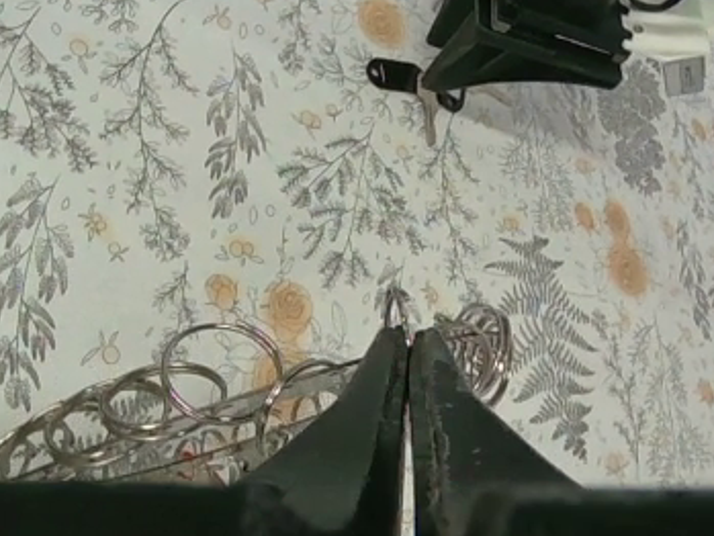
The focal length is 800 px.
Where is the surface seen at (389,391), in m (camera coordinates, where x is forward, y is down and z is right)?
(0.110, 0.017, 0.005)

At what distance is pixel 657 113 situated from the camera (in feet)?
2.296

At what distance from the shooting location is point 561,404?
52.7 centimetres

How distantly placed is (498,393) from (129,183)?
24.4cm

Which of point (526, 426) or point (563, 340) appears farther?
point (563, 340)

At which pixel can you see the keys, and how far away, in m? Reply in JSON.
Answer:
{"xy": [399, 80], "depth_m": 0.532}

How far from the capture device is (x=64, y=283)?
37.8 cm

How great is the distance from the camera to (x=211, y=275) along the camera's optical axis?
16.51 inches

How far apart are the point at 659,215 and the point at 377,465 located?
24.53 inches

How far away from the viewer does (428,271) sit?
1.636 feet

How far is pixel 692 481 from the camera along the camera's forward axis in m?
0.577

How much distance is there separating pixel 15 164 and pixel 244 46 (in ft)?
0.507

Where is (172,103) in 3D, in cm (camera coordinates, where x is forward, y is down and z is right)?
(43.6, -8.9, -9.8)

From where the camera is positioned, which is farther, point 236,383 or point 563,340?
point 563,340

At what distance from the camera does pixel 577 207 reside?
59.7 cm

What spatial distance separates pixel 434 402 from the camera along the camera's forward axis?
10.5 cm

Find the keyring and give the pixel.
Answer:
(144, 412)

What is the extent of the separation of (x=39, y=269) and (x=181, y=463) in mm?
110

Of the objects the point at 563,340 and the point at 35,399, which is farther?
the point at 563,340
